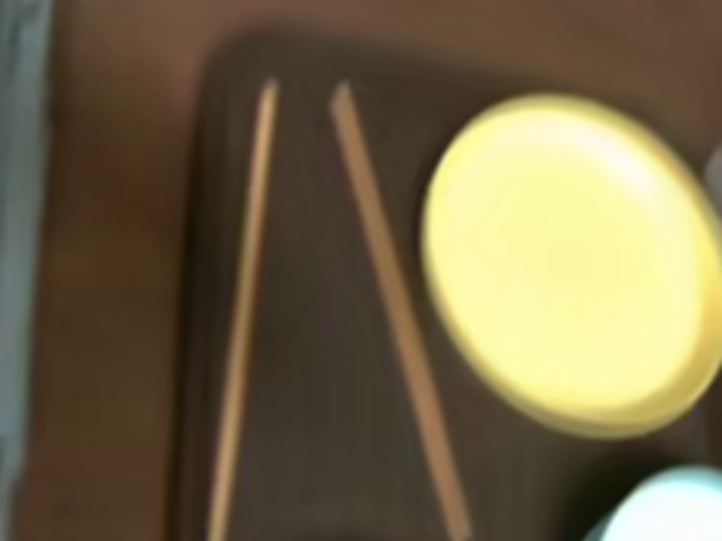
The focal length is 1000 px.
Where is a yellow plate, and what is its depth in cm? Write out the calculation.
Position in the image: (576, 252)
Edges: (455, 141), (704, 390)
Apparent size = sqrt((704 - 455)^2 + (390 - 141)^2) = 352 px
True size: about 18.7 cm
Depth = focal length * true size / apparent size = 1000 * 18.7 / 352 = 53.1 cm
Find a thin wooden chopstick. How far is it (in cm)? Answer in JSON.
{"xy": [405, 334], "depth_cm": 49.2}
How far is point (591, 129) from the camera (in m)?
0.555
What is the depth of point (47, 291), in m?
0.438
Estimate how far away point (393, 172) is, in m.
0.519
